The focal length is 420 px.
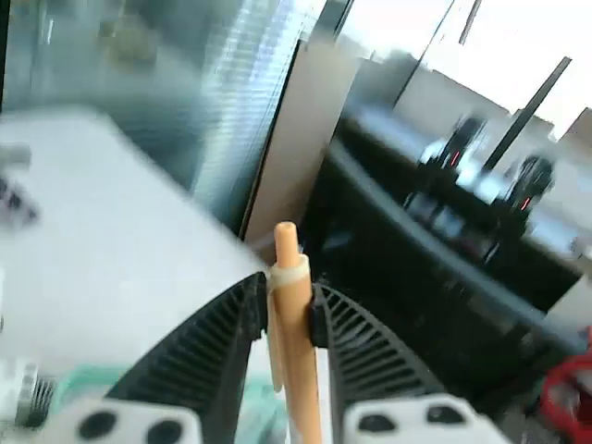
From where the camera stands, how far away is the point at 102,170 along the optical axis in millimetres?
687

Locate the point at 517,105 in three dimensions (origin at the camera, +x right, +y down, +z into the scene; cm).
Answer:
(102.7, -57.0, 204.8)

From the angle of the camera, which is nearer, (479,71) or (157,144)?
(157,144)

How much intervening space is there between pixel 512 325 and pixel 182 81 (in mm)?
900

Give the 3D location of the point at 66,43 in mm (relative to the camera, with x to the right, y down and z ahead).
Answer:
(-444, -328, 768)

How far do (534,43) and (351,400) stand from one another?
2.303 metres

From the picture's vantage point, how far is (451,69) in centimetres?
216.1

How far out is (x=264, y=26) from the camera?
1.158 metres

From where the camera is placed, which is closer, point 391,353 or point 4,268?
point 391,353

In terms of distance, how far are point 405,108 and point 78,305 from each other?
2129 millimetres

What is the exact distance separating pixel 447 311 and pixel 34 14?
0.852 metres

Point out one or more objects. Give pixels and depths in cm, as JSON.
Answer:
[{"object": "pen", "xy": [298, 371], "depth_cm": 14.0}]

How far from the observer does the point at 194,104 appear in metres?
1.120

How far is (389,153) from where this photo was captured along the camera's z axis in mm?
1727

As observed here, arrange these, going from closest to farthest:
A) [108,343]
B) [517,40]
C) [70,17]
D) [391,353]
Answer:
[391,353] < [108,343] < [70,17] < [517,40]

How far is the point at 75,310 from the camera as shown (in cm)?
47.4

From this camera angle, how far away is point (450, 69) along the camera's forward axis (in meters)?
2.163

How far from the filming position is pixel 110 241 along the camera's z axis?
576 mm
